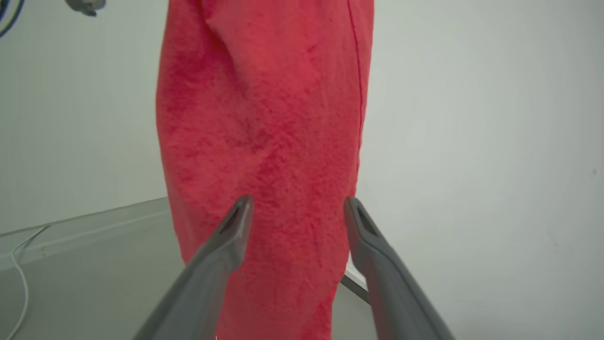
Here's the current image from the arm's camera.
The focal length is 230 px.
**Question:** Estimate the camera's range to the spot at x=542, y=19. No need to be exact. Say it as you would aloud.
**Answer:** Three hundred twenty-nine millimetres

**Question:** Check whether the distance from the camera to the spot at x=392, y=115 exceeds 900 millimetres. Write 1 for yes and 0 for no.
**Answer:** 0

**Question:** When you look at this photo, can you tell me which of the two, the spot at x=439, y=157 or the spot at x=488, y=141, is positioned farther away from the camera that took it?
**Answer:** The spot at x=439, y=157

**Question:** How far off is the spot at x=100, y=98 from whoever took this picture? No need to be exact. Say it as you would aloud.
**Answer:** Five hundred sixty-three millimetres

**Question:** From the camera, how far is the spot at x=475, y=150? No need to be exact. Say it as you would aloud.
**Answer:** Four hundred nineteen millimetres

**Question:** For this image, is the spot at x=94, y=119 less than 1000 millimetres away from the camera? Write 1 for yes and 0 for no.
**Answer:** 1

